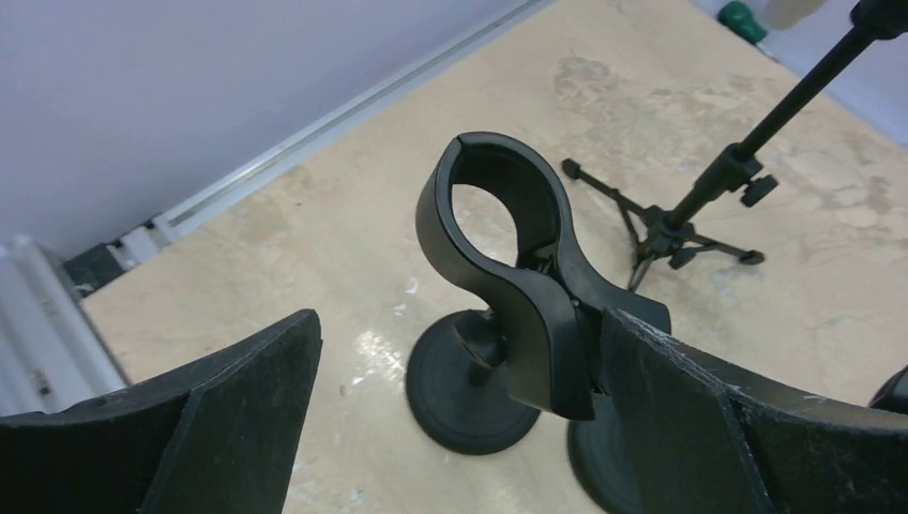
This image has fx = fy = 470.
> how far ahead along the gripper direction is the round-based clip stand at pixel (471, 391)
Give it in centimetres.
Around 8.6 cm to go.
